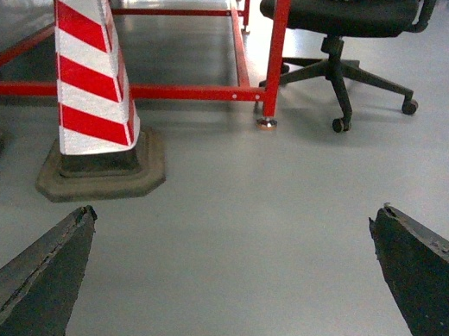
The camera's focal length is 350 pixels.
[request] What's the span of the red strip near (78,75) along its longest direction? Reply in plain English.
[reply] My estimate is 15.2 cm.
[request] Edge to edge, how wide is the red strip near (78,75)? Reply in plain English.
[reply] I'd put it at 5.7 cm.
